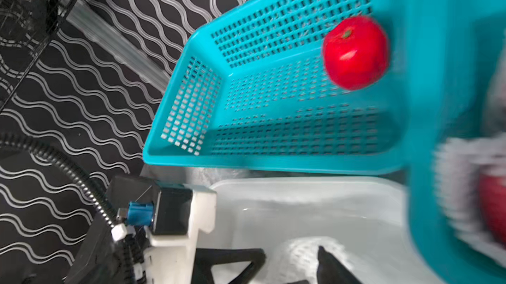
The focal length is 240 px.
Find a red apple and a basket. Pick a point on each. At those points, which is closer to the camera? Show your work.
Red apple: pixel (356, 42), depth ≈ 26.3 cm
Basket: pixel (253, 108), depth ≈ 41.5 cm
Depths: 26.3 < 41.5
Closer: red apple
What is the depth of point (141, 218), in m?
0.163
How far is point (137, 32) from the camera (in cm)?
56.2
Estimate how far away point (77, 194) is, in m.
0.528
